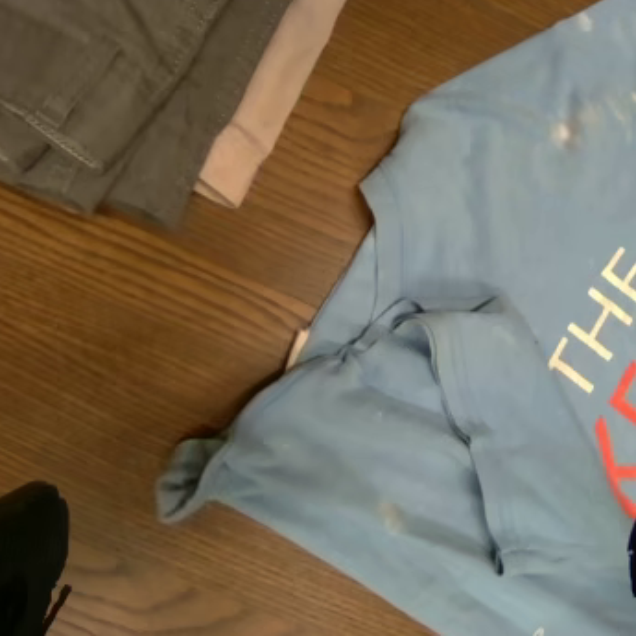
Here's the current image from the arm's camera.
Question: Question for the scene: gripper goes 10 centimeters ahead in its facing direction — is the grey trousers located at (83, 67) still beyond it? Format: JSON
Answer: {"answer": true}

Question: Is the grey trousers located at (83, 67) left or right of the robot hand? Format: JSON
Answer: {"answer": "left"}

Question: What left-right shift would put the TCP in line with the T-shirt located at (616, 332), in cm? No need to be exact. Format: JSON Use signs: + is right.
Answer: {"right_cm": 16}

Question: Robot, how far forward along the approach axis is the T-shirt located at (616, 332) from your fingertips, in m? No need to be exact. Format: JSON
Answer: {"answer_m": 0.24}

